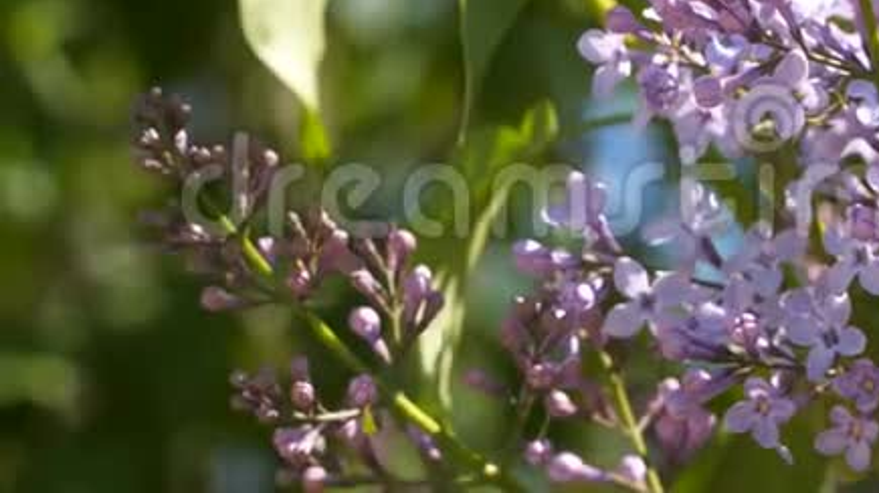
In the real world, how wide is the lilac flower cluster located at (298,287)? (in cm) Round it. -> Probably around 4 centimetres.
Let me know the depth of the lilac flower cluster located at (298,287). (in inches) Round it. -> Estimated at 25 inches.
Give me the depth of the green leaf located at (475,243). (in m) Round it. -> I'd estimate 0.69 metres.
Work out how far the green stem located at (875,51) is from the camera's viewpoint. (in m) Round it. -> Estimated at 0.60 metres.
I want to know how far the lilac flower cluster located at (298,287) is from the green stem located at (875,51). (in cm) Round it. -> Somewhere around 11 centimetres.
